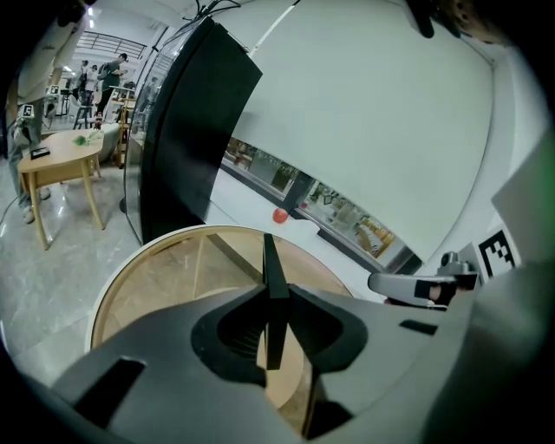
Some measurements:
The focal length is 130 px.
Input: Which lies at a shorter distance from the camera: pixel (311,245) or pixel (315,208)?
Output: pixel (311,245)
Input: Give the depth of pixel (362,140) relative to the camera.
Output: roughly 52 cm
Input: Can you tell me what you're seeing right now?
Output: I'm looking past my gripper at a round wooden table in a bright indoor room, with a window ledge and a large pale blind ahead and people in the background on the left.
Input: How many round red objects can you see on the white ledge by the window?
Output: There is one round red object on the ledge.
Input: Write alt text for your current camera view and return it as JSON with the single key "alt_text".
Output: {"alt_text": "Fisheye view past a dark gripper toward a round wooden table, with a tall black panel and a pale blind behind it."}
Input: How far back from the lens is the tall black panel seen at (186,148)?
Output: roughly 43 cm
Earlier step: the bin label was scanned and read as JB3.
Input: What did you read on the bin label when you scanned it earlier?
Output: The bin label read JB3.
